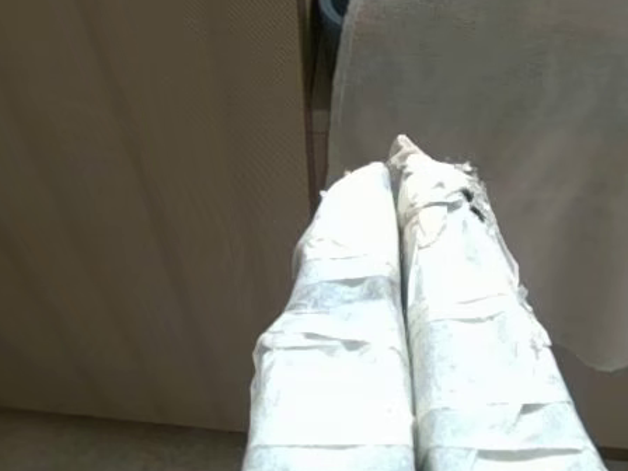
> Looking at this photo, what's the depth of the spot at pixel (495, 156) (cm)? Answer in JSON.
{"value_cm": 36.7}
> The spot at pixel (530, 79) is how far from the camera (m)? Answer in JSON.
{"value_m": 0.337}
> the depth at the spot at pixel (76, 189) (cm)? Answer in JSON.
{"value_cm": 40.5}
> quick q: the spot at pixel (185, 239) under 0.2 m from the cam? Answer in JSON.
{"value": false}
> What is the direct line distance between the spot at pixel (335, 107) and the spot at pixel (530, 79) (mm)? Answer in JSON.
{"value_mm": 77}
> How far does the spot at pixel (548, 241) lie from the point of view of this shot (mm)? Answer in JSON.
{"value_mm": 410}
